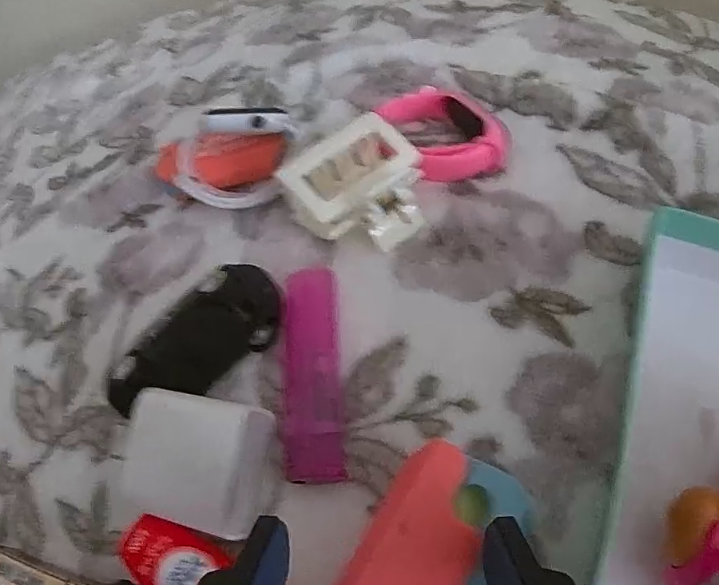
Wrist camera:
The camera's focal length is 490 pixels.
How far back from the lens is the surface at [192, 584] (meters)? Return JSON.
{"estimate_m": 0.123}
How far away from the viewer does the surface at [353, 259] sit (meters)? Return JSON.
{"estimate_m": 0.200}
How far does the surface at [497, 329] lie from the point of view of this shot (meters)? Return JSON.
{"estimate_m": 0.168}
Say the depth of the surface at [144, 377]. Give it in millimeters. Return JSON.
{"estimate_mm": 157}
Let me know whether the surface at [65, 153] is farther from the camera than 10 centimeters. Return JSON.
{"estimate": true}
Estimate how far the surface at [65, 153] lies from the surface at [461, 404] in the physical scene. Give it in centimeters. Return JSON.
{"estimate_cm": 36.4}
